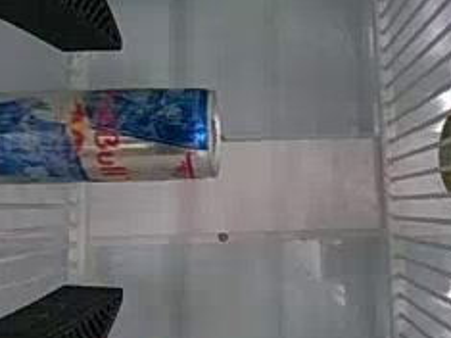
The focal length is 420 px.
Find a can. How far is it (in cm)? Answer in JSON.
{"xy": [131, 133], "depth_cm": 21.7}
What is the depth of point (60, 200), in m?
0.357
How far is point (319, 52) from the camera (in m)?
0.401
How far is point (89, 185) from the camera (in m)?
0.376
